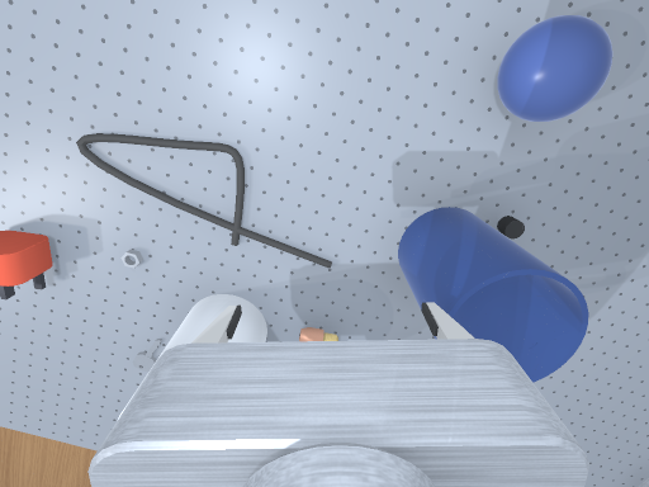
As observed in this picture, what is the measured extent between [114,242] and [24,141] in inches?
3.65

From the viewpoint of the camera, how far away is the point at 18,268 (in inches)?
9.47

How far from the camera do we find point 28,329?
30.3 centimetres

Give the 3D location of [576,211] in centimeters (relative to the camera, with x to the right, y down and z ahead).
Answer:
(19.9, -2.6, 26.1)

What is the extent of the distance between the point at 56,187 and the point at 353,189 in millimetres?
228

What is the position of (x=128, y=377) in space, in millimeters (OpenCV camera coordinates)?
(-192, 131, 324)

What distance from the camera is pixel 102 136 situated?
9.24 inches

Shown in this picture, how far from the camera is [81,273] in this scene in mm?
282

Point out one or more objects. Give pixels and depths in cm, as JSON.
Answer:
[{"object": "plug", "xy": [316, 335], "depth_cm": 28.9}, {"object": "mug", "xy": [503, 308], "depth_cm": 23.0}, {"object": "cap", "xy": [511, 227], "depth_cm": 25.2}, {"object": "nut", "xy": [129, 261], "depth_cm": 27.5}, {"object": "ball", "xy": [554, 67], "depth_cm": 17.6}, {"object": "key", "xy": [146, 358], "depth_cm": 31.1}]

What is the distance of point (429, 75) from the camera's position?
225 mm

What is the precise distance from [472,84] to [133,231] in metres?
0.28

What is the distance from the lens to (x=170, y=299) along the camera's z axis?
291 mm

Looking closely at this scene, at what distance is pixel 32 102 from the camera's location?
23.2cm

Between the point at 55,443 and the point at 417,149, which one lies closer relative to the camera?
the point at 417,149

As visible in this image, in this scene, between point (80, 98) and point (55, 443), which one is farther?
point (55, 443)

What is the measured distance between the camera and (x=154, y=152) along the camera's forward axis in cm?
24.5

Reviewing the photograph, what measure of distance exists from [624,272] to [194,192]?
0.36 m

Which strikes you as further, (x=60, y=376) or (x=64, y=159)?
(x=60, y=376)
